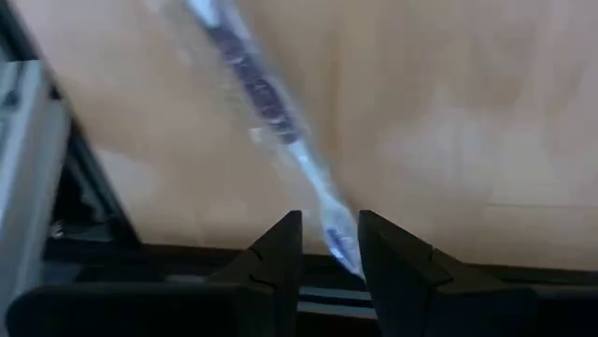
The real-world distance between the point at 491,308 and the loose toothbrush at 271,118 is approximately 4 inches.
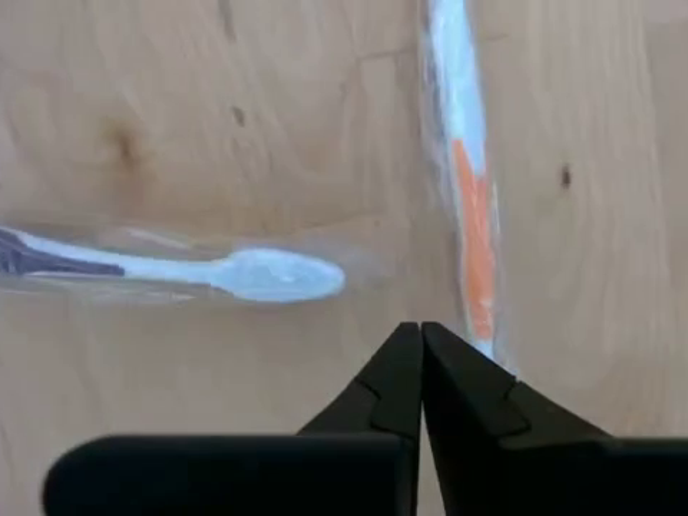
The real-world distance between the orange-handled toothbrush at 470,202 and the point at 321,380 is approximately 3 inches.
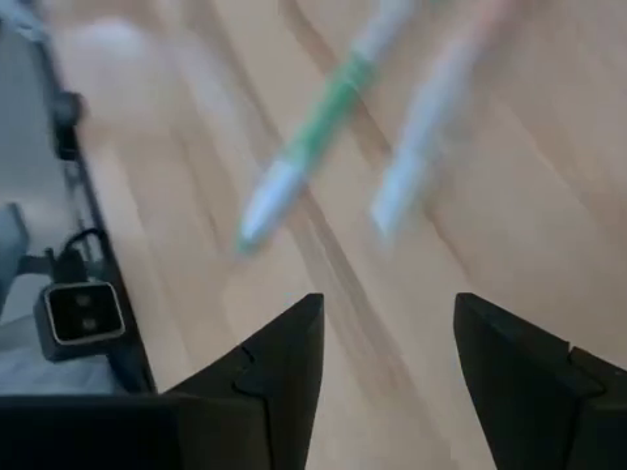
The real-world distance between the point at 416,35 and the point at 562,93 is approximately 3 inches.
